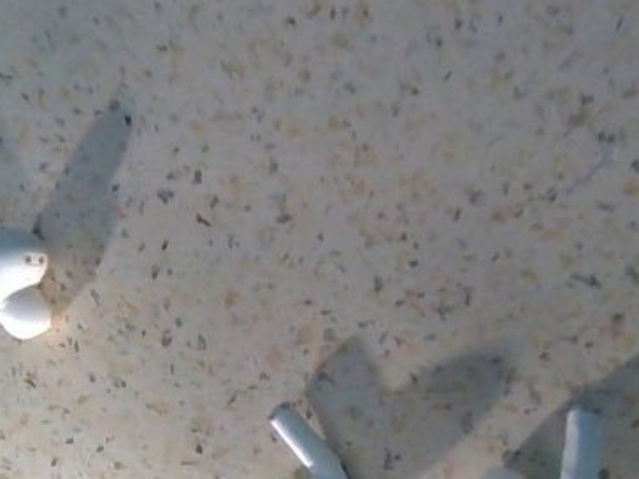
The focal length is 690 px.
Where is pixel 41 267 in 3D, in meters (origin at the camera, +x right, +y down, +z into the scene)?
(-0.070, 0.007, 0.174)

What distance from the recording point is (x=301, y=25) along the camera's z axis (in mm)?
154

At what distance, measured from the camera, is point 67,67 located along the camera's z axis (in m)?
0.179

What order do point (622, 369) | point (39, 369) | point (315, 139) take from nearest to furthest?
point (622, 369) < point (315, 139) < point (39, 369)

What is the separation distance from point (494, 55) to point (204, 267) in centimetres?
7.8

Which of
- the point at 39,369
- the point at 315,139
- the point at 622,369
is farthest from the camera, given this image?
the point at 39,369

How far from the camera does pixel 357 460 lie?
14.6 centimetres

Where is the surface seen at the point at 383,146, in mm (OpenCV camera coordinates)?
(13, -19, 145)

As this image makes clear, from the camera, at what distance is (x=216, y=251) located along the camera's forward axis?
161mm

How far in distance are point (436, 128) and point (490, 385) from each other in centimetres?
5.3

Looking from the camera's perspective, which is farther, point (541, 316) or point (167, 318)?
point (167, 318)

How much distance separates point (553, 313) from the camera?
131 millimetres

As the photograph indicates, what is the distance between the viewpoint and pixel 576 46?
131mm

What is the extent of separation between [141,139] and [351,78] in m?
0.055

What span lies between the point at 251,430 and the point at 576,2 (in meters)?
0.112

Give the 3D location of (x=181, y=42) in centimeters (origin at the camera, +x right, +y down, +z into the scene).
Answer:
(-3.2, -4.5, 16.6)

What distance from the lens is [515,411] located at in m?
0.133

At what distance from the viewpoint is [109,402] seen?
173 mm

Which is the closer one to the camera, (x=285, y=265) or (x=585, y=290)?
(x=585, y=290)

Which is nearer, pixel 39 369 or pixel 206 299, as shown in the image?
pixel 206 299

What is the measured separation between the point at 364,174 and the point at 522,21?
0.042m

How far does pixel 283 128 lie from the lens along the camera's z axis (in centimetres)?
15.5

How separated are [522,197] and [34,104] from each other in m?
0.126
